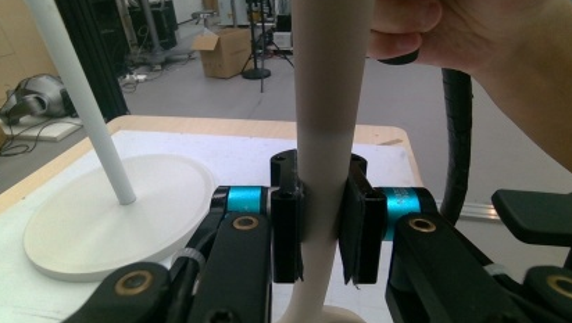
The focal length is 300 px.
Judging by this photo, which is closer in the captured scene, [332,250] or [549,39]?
[332,250]

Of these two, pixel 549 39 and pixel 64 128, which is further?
pixel 64 128

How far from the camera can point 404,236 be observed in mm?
68

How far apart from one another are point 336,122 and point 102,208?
0.368m

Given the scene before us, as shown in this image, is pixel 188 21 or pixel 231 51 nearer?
pixel 231 51

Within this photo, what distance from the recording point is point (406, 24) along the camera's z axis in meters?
0.140

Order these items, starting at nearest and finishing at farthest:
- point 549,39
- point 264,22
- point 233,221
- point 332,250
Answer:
1. point 233,221
2. point 332,250
3. point 549,39
4. point 264,22

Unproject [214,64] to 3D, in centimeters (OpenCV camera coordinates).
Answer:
(-67.1, -91.2, 282.7)

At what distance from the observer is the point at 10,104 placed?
2.102 metres

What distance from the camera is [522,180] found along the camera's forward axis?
1379 mm

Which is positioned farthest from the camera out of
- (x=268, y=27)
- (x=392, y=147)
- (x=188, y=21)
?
(x=188, y=21)

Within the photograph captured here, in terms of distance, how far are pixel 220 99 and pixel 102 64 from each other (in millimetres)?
1268

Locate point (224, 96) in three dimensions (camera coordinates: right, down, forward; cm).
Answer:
(-51.8, -54.7, 252.8)

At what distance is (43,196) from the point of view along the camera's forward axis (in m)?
0.395

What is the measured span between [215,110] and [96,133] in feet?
6.728

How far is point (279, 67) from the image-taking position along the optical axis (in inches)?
125.12

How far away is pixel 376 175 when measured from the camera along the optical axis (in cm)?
40.9

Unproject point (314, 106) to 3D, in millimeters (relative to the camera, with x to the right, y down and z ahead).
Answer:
(7, -13, 71)

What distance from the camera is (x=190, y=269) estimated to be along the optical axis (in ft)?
0.210

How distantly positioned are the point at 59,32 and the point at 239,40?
2.816 m

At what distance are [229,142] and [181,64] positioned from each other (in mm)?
3273

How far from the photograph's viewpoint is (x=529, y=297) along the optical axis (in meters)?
0.056

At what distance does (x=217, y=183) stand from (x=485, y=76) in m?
0.317
